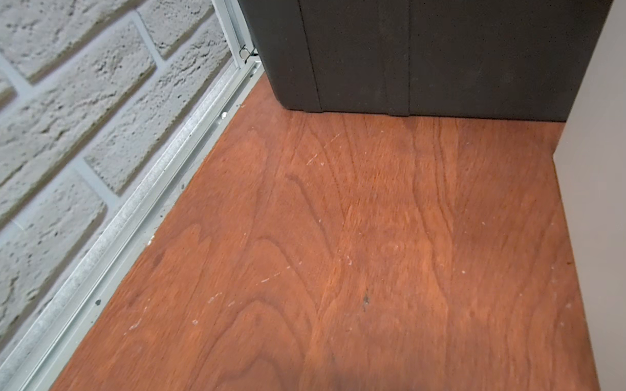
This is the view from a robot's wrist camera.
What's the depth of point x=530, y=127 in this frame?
The distance between the lens and point x=530, y=127 is 9.0 in.
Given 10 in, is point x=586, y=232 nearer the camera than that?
yes
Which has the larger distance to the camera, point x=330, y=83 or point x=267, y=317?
Checking point x=330, y=83 against point x=267, y=317, the farther from the camera turns out to be point x=330, y=83.
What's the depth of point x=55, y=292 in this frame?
Point x=55, y=292 sits 11.4 in from the camera.
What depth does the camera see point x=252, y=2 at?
Point x=252, y=2 is at a depth of 9.3 in.
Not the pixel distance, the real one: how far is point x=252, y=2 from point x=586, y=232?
The distance separating point x=252, y=2 and point x=586, y=232 is roughly 9.1 in.
